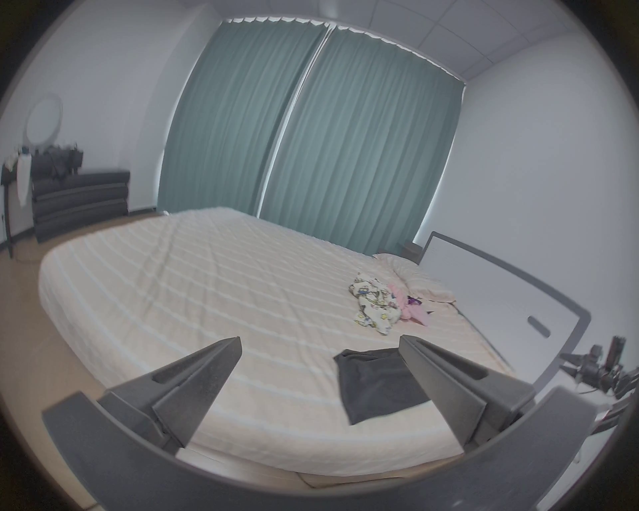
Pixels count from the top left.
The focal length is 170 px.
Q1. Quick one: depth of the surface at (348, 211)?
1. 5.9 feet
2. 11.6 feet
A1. 1.

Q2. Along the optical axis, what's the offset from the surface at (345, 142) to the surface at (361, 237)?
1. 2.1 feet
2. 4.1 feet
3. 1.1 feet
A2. 3.

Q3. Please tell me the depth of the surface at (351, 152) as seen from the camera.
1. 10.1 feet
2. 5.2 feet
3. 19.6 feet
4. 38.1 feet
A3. 2.

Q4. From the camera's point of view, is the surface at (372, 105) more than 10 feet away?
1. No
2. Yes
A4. 1.

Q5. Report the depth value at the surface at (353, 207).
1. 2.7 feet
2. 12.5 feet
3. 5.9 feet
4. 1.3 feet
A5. 3.

